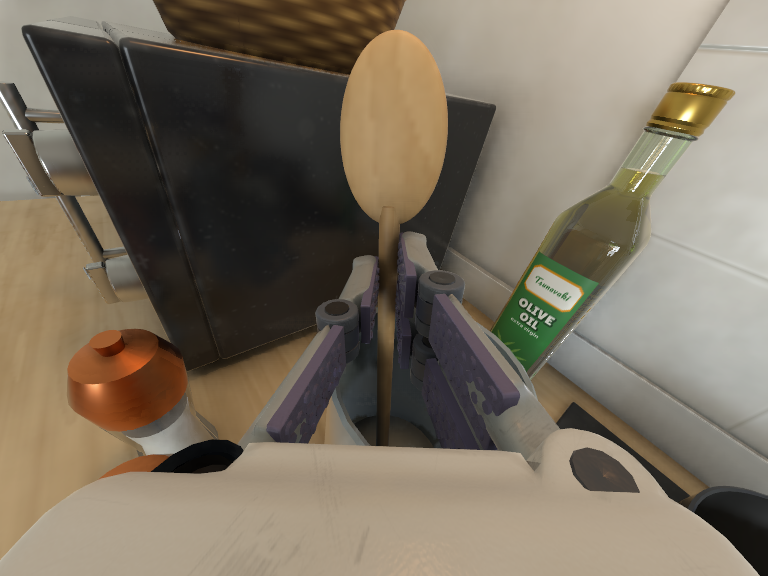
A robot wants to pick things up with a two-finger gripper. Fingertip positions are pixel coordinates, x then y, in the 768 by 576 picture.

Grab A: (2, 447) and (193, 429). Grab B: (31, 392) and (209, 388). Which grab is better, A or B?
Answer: B

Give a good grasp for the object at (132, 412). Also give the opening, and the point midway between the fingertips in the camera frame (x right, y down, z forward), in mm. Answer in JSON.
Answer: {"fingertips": [[44, 390], [208, 371]], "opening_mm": 74, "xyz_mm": [-141, 52, 153]}

